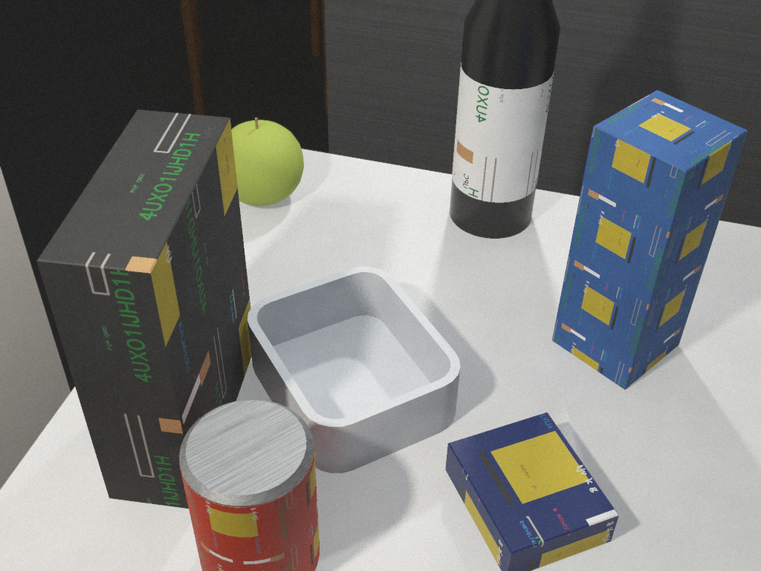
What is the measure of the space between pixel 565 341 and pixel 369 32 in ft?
1.842

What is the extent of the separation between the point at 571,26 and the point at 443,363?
552 millimetres

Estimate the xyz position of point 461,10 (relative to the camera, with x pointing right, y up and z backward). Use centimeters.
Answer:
(9.4, 32.0, -106.8)

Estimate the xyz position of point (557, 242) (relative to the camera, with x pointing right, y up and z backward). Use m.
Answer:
(0.159, 0.039, -0.819)

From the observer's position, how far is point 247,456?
0.498 meters

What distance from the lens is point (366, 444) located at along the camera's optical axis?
0.616 meters

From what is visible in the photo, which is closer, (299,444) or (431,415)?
(299,444)

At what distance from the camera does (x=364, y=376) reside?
0.689 m

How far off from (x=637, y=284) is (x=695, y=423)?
0.389 ft

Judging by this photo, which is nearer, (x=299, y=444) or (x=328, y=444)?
(x=299, y=444)

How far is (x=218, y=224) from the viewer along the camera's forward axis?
57.7 cm

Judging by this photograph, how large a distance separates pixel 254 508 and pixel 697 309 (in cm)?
43.7

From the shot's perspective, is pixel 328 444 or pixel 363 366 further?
pixel 363 366

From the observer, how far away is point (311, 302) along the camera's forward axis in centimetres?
70.3

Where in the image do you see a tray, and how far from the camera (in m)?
[354,366], 0.697 m

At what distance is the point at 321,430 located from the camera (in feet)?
1.962

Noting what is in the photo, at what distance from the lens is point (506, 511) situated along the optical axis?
56.8 centimetres

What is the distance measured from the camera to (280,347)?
71.1 centimetres
